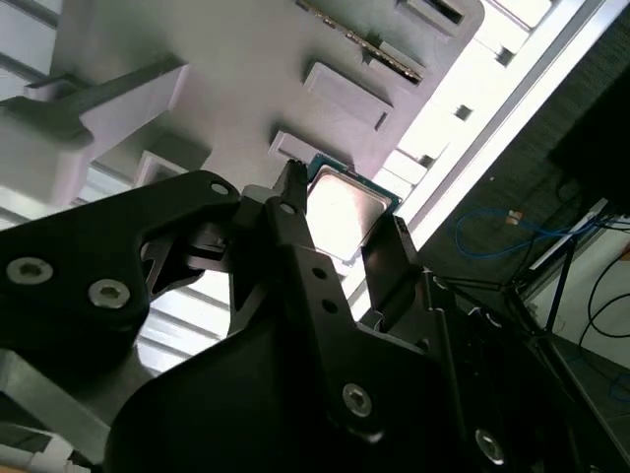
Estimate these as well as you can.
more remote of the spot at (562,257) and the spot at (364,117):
spot at (562,257)
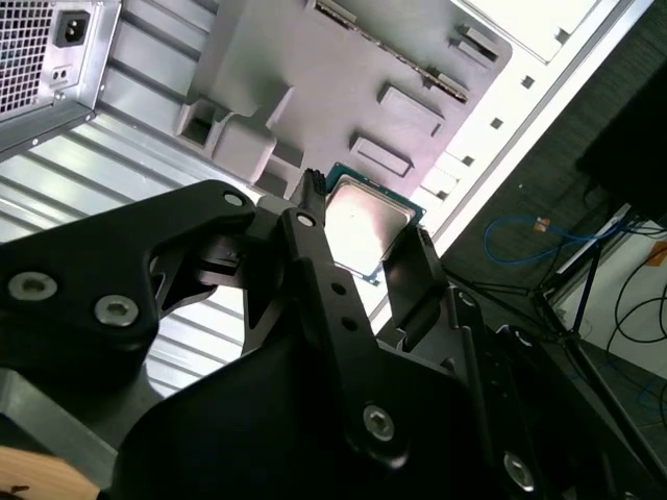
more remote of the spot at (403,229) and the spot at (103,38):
spot at (103,38)
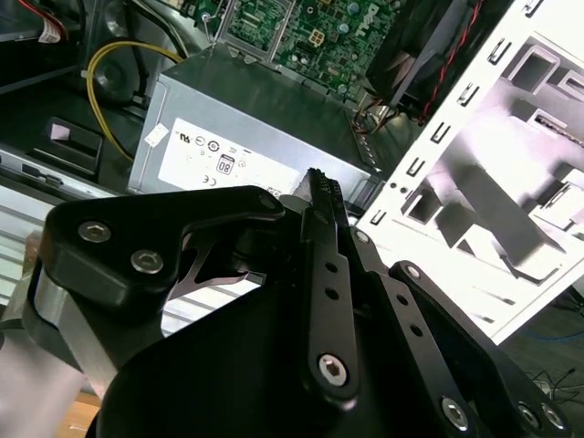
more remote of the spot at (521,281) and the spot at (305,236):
spot at (521,281)
